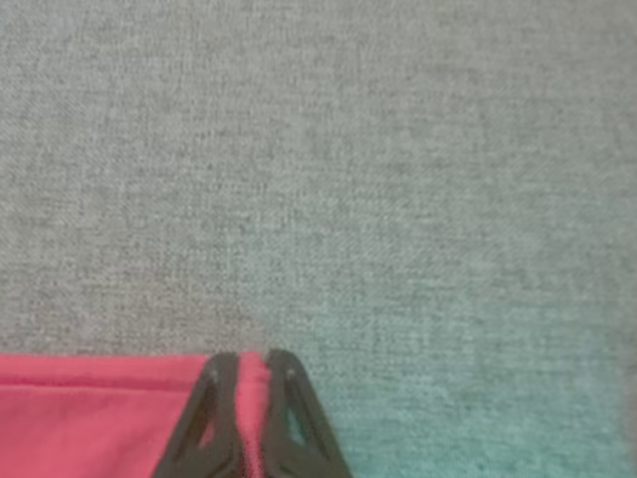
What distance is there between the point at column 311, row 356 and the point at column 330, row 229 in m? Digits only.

0.025

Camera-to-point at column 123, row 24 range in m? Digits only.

0.140

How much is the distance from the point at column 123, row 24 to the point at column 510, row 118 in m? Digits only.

0.088

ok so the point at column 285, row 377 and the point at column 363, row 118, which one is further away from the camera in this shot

point at column 363, row 118

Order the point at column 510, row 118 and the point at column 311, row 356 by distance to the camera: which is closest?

point at column 311, row 356

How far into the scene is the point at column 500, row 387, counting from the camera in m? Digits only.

0.102

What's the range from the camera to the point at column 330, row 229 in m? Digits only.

0.115

